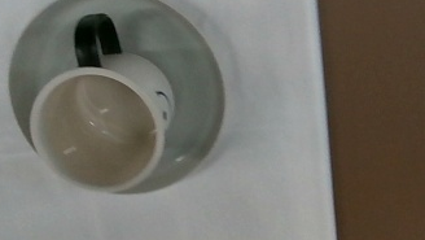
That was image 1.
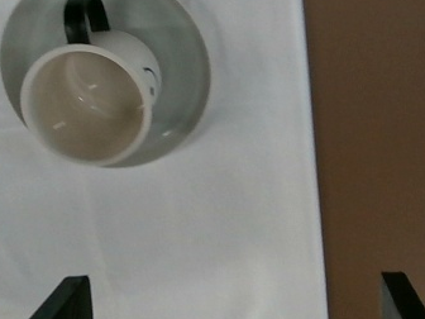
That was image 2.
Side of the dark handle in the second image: left.
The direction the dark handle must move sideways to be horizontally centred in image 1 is right.
